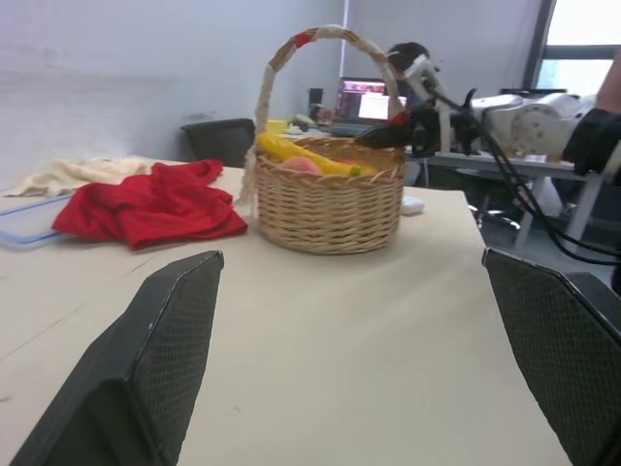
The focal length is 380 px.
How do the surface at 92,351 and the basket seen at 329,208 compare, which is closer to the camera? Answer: the surface at 92,351
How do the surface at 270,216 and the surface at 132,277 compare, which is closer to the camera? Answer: the surface at 132,277
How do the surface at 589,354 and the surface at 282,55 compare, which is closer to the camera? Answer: the surface at 589,354
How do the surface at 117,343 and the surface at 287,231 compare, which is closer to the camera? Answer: the surface at 117,343
